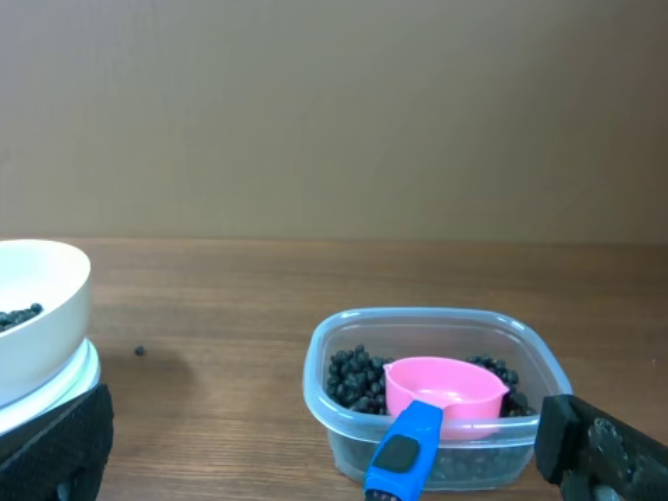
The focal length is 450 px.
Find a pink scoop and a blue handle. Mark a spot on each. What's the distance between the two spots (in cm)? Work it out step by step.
Pink scoop: at (450, 383), depth: about 30.4 cm
Blue handle: at (402, 459), depth: about 19.4 cm
Offset across the image: about 4.9 cm
Depth offset = 30.4 - 19.4 = 11.0 cm
Straight-line distance = sqrt(offset across the image^2 + depth offset^2) = sqrt(4.9^2 + 11.0^2) = 12.0 cm
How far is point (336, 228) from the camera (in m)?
0.639
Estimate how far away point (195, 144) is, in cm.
59.2
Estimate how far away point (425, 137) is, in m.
0.581
